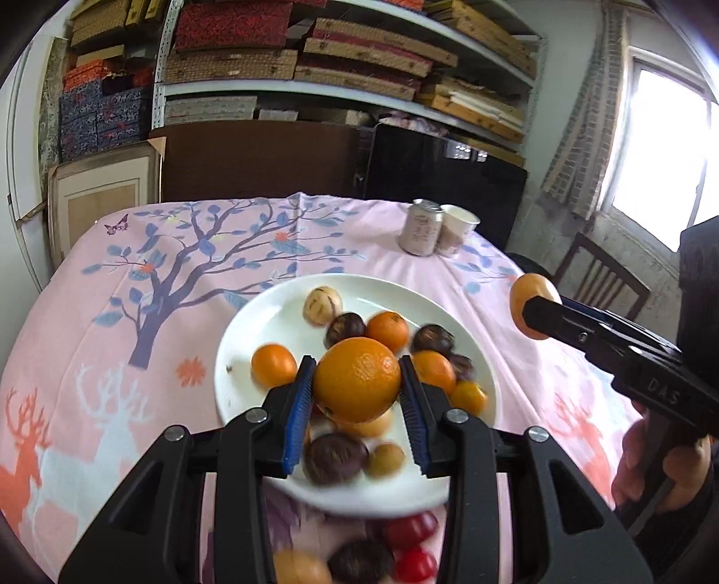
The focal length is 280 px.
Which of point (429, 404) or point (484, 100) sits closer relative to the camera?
point (429, 404)

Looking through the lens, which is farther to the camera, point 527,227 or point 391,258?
point 527,227

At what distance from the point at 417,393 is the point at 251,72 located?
3.887 feet

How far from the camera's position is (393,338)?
261mm

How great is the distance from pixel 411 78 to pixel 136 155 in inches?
49.20

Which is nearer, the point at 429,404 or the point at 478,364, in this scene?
the point at 429,404

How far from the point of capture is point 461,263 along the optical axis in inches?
19.41

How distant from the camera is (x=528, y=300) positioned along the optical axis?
13.4 centimetres

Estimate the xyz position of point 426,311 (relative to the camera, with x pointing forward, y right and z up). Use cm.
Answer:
(31.8, 8.3, -1.8)

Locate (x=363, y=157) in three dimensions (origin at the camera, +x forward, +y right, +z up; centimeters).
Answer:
(110.2, 3.3, 60.7)

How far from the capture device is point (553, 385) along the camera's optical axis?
0.283m

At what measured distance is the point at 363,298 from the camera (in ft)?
1.069

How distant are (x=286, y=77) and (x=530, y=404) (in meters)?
1.224

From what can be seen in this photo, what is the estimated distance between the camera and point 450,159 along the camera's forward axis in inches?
44.30

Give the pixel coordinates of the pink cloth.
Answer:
(90,314)

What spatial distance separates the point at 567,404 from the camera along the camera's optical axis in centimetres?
26.0

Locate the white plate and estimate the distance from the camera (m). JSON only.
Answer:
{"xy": [252, 332], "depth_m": 0.247}

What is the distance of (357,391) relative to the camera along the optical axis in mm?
98

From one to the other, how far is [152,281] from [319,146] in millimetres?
950
